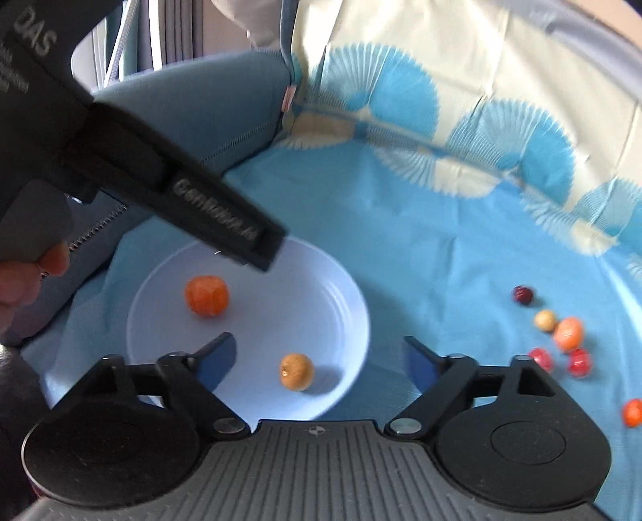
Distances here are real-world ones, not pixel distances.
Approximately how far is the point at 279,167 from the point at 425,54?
34.0 cm

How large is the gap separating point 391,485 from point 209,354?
3.03 inches

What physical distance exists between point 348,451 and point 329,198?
37.1 centimetres

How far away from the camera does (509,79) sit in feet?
1.221

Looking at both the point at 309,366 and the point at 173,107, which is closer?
the point at 309,366

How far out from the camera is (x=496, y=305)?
0.966ft

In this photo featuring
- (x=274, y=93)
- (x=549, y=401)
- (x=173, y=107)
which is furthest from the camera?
(x=274, y=93)

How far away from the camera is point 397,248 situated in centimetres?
34.4

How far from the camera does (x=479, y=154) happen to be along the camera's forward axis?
462 millimetres

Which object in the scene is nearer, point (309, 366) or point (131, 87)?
point (309, 366)

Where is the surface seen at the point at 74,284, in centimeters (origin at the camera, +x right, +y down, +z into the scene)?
(-25.2, 1.7, 23.3)

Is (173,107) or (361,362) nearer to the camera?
(361,362)

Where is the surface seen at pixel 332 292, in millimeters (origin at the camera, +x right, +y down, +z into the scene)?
(11, 22, 267)

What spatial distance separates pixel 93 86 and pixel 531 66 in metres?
1.207

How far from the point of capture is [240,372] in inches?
8.39

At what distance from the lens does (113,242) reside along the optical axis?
0.915 ft

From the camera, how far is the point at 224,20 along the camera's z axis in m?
0.654

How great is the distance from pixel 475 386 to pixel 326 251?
0.260m

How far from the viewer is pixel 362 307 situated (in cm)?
24.7

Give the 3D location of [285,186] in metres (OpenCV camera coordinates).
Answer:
(-0.048, -0.115, 0.409)

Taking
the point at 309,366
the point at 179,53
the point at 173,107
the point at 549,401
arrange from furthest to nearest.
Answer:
the point at 179,53, the point at 173,107, the point at 309,366, the point at 549,401

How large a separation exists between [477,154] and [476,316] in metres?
0.338

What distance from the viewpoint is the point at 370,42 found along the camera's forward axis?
1.418 feet
